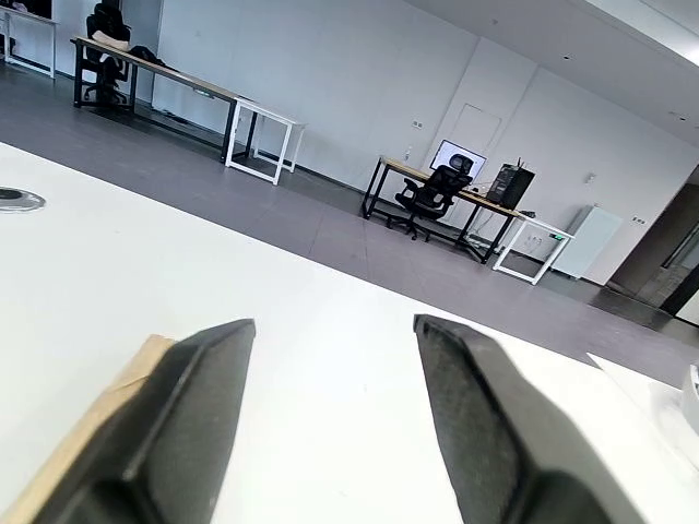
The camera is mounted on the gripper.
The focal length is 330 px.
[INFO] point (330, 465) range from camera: 20 centimeters
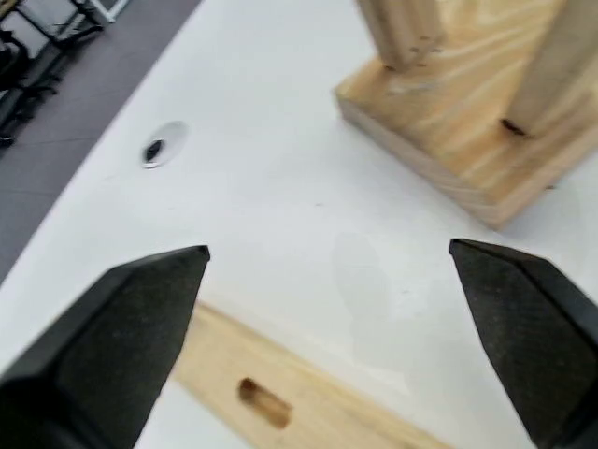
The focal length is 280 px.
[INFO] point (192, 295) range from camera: 9 centimeters
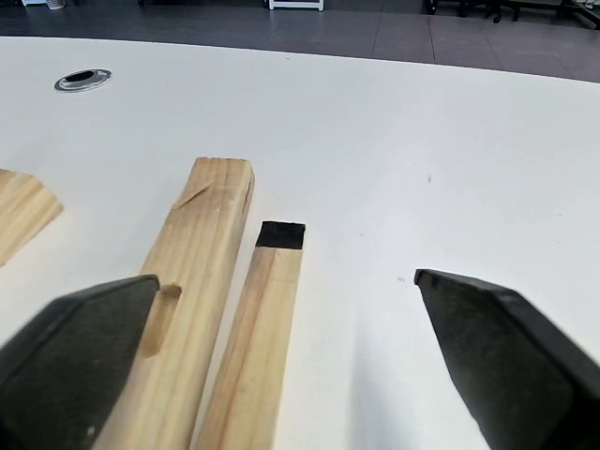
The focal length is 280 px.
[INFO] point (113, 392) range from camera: 7 centimeters
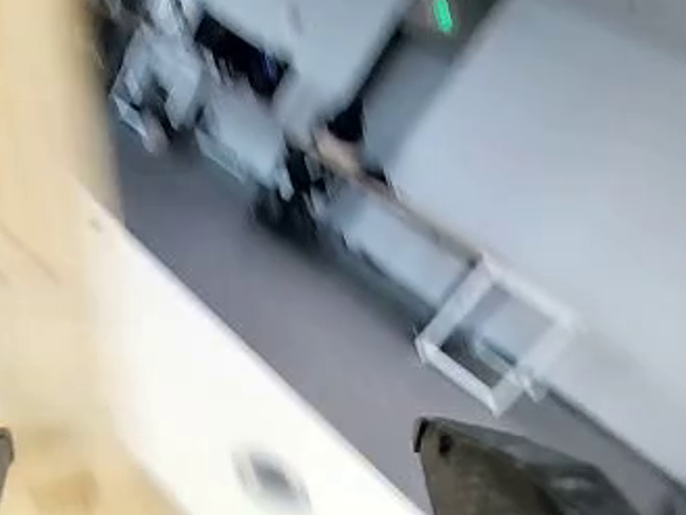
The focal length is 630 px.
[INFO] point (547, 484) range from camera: 7 centimeters
